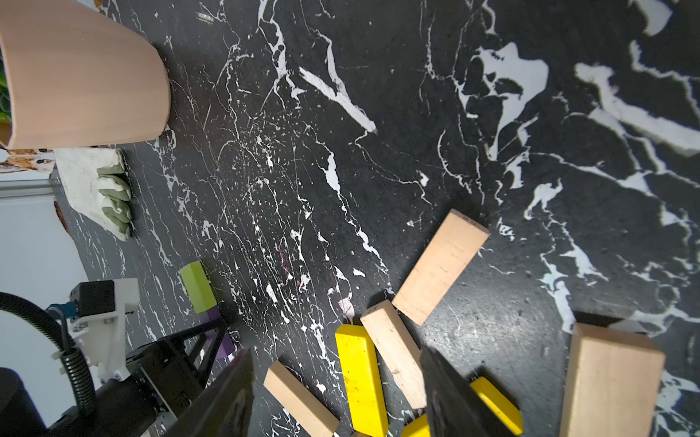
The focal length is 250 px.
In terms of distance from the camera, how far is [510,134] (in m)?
0.14

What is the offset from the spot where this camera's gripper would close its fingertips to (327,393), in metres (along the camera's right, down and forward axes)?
(-0.013, 0.114, 0.157)

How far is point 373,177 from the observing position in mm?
183

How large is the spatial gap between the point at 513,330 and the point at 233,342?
0.31 metres

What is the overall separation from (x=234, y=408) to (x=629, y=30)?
210mm

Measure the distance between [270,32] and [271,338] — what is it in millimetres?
284

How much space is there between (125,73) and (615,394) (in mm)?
429

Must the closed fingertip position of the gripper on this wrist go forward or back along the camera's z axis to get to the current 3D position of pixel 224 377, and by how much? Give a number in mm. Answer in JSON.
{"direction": "back", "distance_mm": 18}

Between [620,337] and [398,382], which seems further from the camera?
[398,382]

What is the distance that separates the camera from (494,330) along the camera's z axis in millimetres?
161

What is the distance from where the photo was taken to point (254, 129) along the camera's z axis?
0.765ft

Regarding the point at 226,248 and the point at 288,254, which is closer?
the point at 288,254

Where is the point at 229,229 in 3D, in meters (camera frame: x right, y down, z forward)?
(-0.126, 0.009, 0.281)

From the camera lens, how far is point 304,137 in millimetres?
207

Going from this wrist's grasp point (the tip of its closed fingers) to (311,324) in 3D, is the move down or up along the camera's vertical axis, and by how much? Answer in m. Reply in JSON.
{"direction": "down", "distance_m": 0.046}

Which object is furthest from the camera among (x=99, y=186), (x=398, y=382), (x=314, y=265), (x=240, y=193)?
(x=99, y=186)

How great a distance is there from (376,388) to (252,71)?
0.28 metres

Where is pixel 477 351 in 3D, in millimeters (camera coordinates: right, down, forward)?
(96, 85, 170)

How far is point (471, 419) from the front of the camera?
0.202 feet

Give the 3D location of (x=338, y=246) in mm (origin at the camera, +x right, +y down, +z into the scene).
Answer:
(-1, 20, 211)

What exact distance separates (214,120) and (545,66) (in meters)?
0.28

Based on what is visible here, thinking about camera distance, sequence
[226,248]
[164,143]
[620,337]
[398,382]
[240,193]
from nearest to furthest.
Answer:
[620,337]
[398,382]
[240,193]
[226,248]
[164,143]

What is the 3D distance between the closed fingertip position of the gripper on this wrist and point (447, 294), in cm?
10.8

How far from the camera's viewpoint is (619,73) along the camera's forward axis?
113 millimetres

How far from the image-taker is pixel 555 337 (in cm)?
14.5

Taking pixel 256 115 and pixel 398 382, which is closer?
pixel 398 382

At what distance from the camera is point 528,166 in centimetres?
13.6
